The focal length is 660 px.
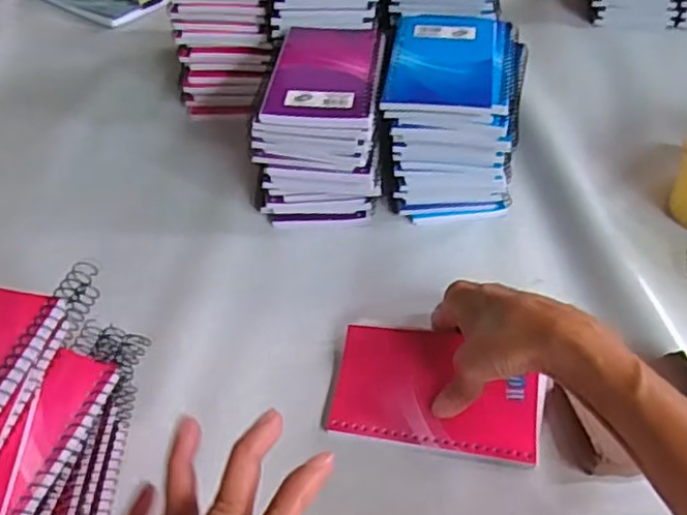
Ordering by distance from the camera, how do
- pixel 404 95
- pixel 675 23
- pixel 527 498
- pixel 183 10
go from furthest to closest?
1. pixel 675 23
2. pixel 183 10
3. pixel 404 95
4. pixel 527 498

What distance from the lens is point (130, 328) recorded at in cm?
47.8

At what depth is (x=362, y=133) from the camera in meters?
0.50

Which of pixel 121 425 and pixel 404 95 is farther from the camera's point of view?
pixel 404 95

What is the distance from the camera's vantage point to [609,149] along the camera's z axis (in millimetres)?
619

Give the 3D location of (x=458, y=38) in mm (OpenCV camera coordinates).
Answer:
(96, -183, 555)

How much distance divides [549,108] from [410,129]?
0.731 feet

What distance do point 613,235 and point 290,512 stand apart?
1.280ft

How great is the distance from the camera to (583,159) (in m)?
0.61

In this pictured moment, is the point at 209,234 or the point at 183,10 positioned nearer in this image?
the point at 209,234

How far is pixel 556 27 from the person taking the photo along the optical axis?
841mm

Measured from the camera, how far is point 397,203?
0.57 metres

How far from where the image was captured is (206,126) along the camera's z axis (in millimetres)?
661

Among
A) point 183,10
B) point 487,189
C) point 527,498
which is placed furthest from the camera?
point 183,10

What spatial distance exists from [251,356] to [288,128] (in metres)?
0.17

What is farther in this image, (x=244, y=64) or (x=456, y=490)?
(x=244, y=64)

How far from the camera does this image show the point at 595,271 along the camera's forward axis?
513 mm

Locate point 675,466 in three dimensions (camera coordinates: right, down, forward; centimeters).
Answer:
(14.4, 9.1, 28.9)

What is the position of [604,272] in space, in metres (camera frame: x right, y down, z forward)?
(0.201, 0.012, 0.511)

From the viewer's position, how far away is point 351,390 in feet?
1.44

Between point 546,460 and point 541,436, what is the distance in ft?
0.05

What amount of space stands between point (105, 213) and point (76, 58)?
11.57 inches

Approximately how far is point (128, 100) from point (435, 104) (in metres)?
0.36
